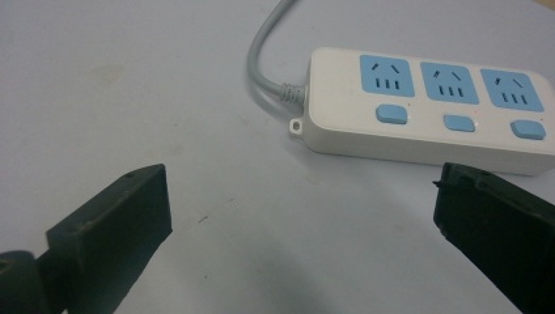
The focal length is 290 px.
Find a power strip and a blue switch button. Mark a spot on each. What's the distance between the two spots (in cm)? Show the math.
Power strip: at (409, 109), depth ≈ 17.4 cm
Blue switch button: at (529, 130), depth ≈ 16.9 cm
Gap in the image plane ≈ 7.1 cm
Depth gap = 17.4 − 16.9 = 0.5 cm
Straight-line distance = √(gap in the image plane² + depth gap²) = √(7.1² + 0.5²) = 7.1 cm
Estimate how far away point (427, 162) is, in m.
0.18
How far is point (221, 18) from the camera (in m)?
0.25
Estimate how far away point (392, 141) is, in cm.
16.9
